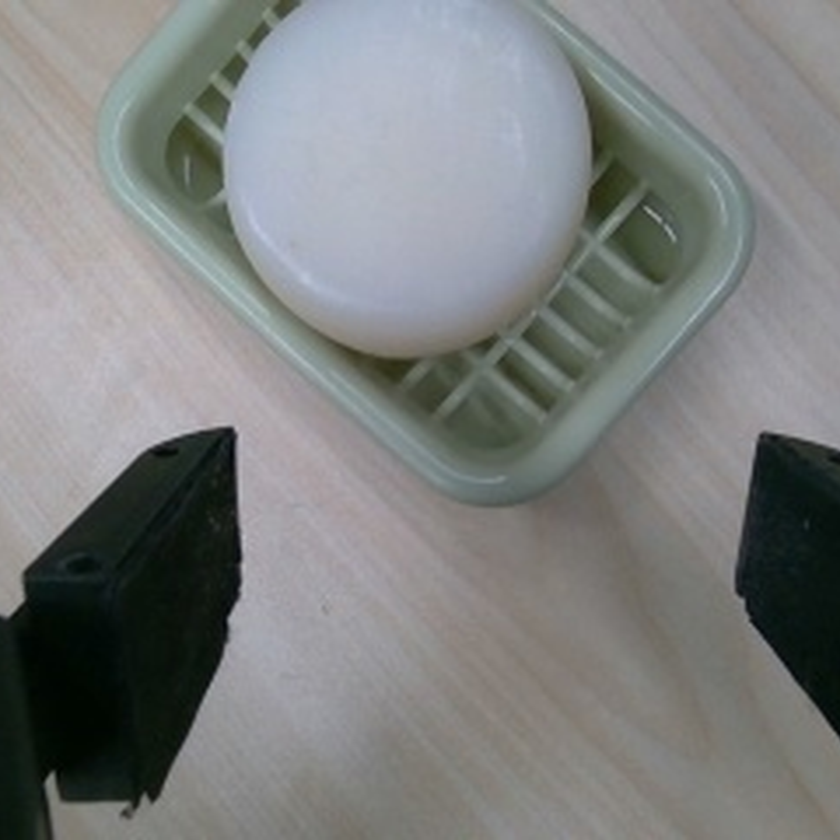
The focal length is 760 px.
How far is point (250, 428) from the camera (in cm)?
18.3
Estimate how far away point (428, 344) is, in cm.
13.7
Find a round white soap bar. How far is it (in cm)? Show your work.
Position in the image: (407, 134)
Endpoints: (225, 178), (586, 178)
Size in the image = 586 - 225 = 361 px
Physical size ≈ 6.3 cm
Depth = focal length × physical size / size in the image = 760 × 6.3 / 361 = 13.3 cm
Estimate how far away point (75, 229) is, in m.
0.187
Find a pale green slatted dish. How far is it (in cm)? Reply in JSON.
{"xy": [491, 414], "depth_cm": 17.2}
